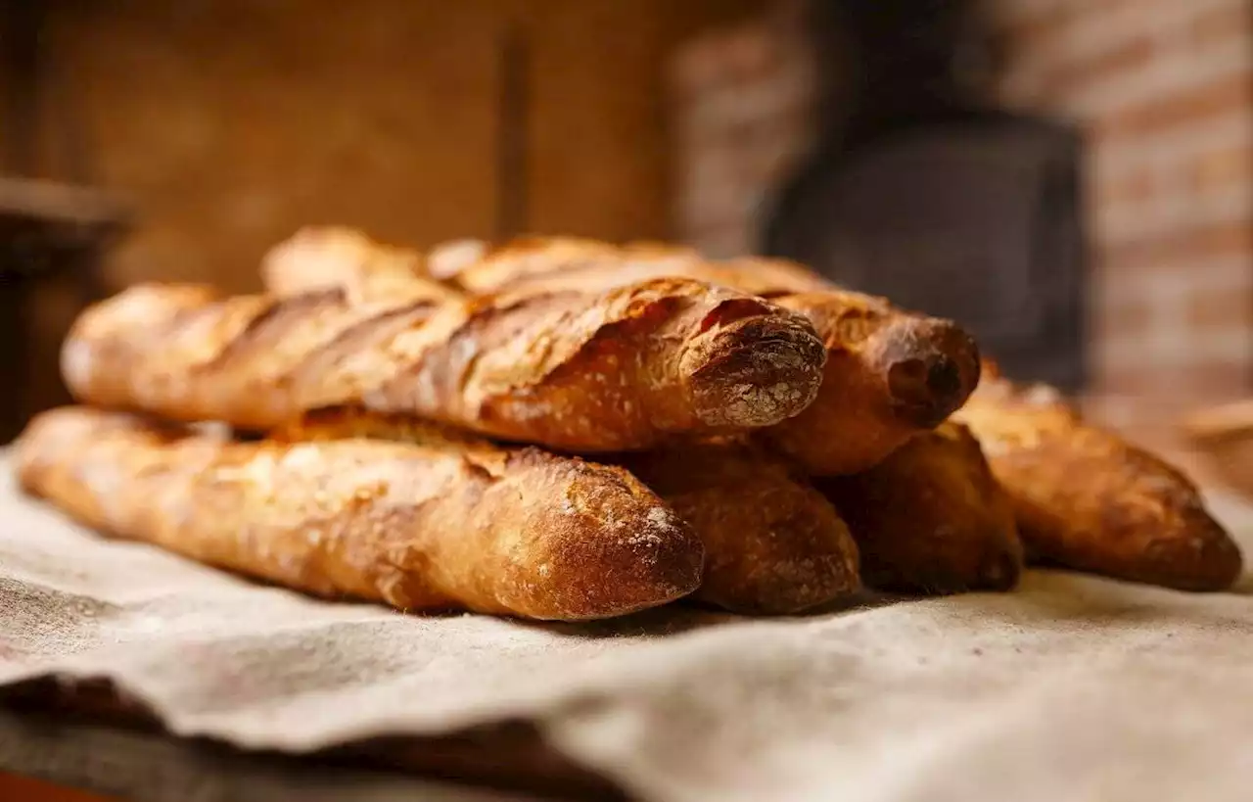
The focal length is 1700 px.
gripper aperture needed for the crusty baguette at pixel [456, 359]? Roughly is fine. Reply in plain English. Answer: The crusty baguette at pixel [456, 359] is approximately 0.05 m in width.
